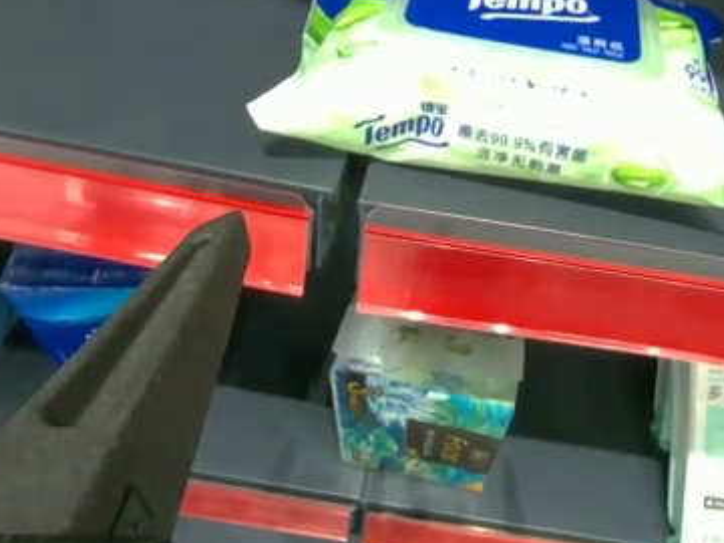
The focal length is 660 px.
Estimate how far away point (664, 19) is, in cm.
28.5
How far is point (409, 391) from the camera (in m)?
0.465
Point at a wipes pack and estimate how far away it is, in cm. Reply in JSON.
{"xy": [499, 67], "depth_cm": 25.2}
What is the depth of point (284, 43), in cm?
32.9
